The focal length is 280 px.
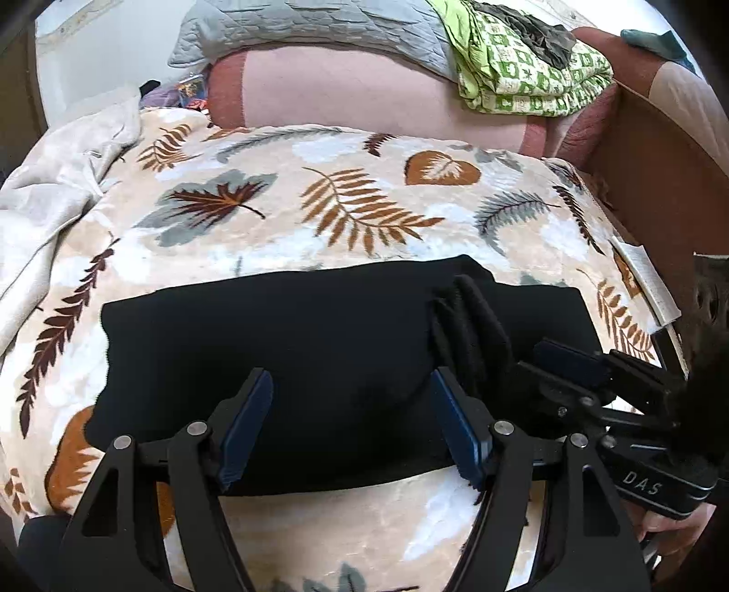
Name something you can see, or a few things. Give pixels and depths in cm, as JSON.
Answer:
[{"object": "pink headboard", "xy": [356, 91], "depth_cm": 44.1}, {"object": "leaf-print blanket", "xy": [346, 191], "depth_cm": 31.4}]

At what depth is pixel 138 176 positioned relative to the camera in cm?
29.7

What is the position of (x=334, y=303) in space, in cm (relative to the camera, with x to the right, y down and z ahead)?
(-1.1, 0.4, 19.1)

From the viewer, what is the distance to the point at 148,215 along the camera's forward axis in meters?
0.24

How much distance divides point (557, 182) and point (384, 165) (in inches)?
16.23

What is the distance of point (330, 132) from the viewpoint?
0.43m

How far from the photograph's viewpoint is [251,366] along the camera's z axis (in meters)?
0.15

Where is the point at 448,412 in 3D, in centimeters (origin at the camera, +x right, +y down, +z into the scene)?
(3.5, 4.1, 9.1)

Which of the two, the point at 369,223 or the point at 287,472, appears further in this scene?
the point at 369,223

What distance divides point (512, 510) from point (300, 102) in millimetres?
610

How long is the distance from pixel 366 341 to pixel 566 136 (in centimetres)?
76.8

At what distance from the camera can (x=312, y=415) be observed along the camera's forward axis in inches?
5.84

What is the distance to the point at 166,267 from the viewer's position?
0.21m

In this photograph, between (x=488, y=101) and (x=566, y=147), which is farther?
(x=566, y=147)

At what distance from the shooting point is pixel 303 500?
0.13 m

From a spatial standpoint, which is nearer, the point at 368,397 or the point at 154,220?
the point at 368,397

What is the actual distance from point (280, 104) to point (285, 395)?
54.1 centimetres

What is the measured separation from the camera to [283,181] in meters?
0.32
